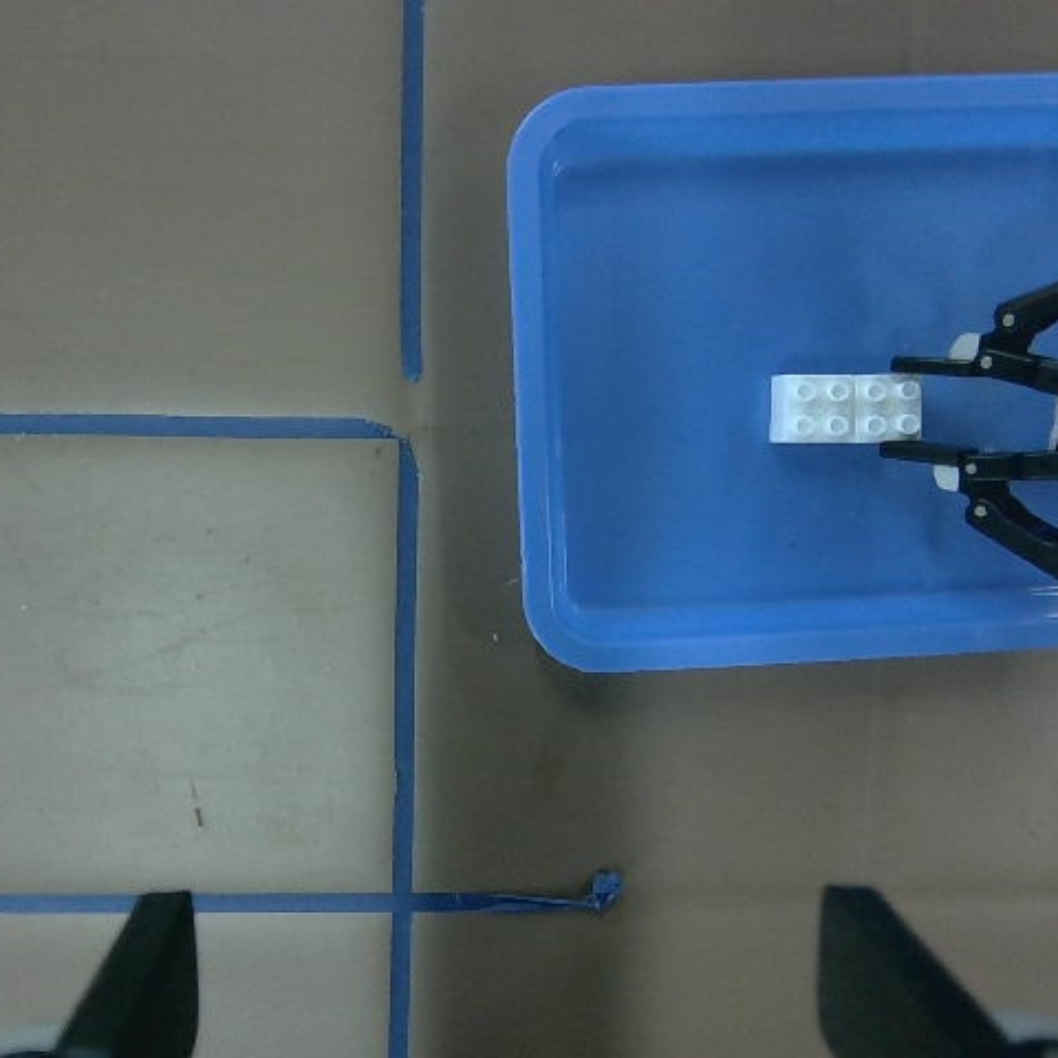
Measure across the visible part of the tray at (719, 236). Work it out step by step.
Actual size ≈ 26.5 cm
Opposite edges: (818, 80), (837, 657)
Size in pixels = √((837 - 818)² + (657 - 80)²) = 577 px
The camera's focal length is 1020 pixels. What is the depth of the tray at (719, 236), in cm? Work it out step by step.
Depth = focal length × actual size / size in pixels = 1020 × 26.5 / 577 = 46.8 cm
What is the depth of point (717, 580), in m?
0.511
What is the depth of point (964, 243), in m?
0.497
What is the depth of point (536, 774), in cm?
51.9
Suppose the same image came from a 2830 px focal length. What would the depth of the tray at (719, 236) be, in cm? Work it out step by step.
Depth = focal length × actual size / size in pixels = 2830 × 26.5 / 577 = 130.0 cm
